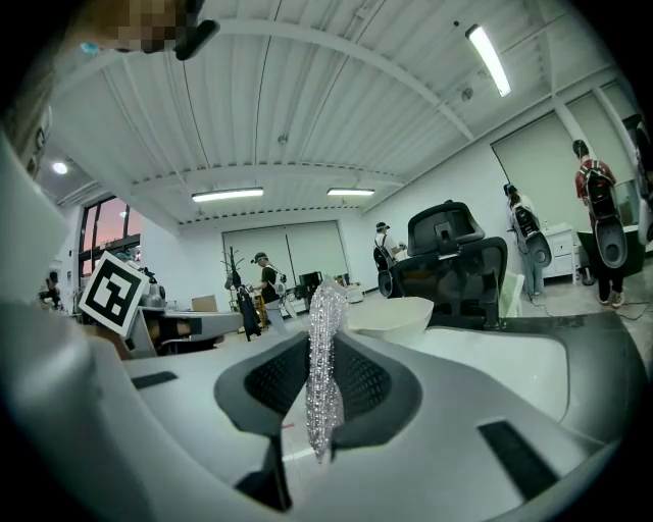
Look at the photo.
Operator: Tell me the distance between the camera and the pan at <390, 319>.
Options: 1.1 m | 0.3 m | 0.6 m
Robot: 0.6 m
Operator: How long would a straight line from the pan at <390, 319> to pixel <311, 148> be?
Options: 2.5 m | 7.8 m | 4.5 m
Robot: 2.5 m
Operator: Find the depth of pixel <394, 337>.
Options: 0.4 m | 0.2 m
Robot: 0.4 m
Operator: does pixel <194, 292> sit closer to the lens than pixel <420, 325> does
Options: No | Yes
Robot: No
Operator: How far back from the lens is pixel <311, 148>?
Options: 2.1 m | 1.2 m | 0.4 m | 0.6 m
Robot: 2.1 m
Operator: i need the depth for pixel <354, 154>
Options: 5.2 m | 2.4 m
Robot: 2.4 m
